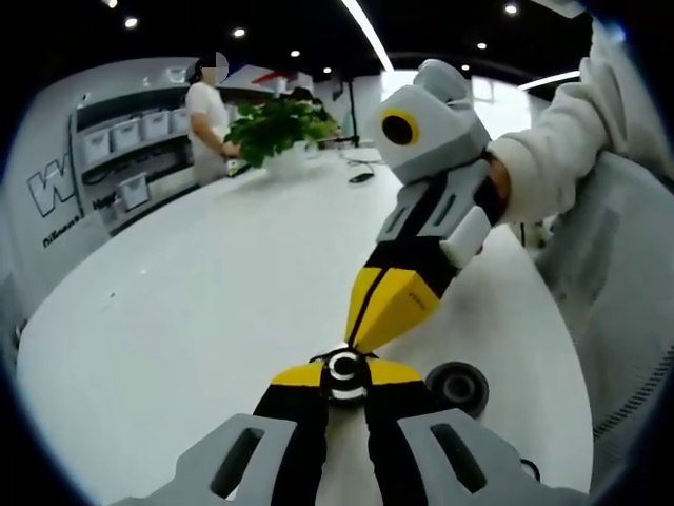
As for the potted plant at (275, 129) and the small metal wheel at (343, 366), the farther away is the potted plant.
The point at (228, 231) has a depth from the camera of 37 centimetres.
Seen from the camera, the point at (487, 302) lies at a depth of 18 centimetres.
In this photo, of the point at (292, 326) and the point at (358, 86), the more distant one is the point at (358, 86).
